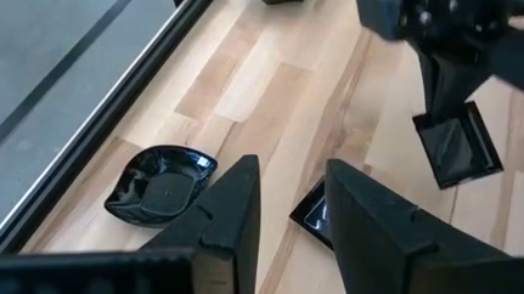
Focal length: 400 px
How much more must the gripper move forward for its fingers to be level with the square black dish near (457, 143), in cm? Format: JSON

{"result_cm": 18.4}

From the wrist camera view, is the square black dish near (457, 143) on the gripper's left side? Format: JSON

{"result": false}

